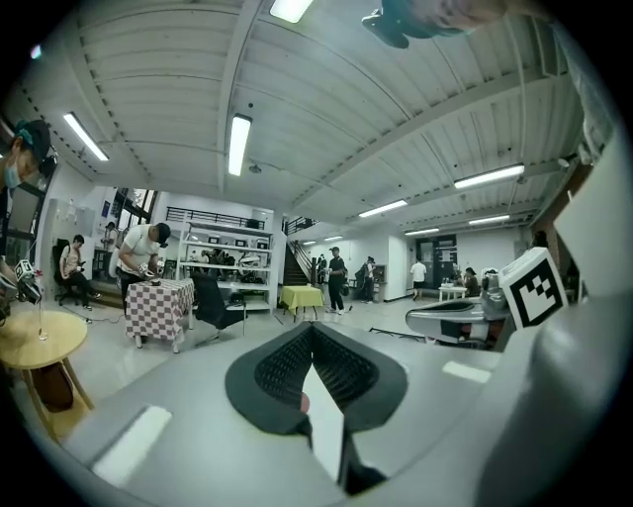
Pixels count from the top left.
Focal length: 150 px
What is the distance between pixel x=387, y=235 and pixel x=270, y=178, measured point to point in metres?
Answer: 4.28 metres
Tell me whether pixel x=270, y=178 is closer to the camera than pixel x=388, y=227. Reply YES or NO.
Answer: YES
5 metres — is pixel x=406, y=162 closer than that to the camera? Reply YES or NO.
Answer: YES
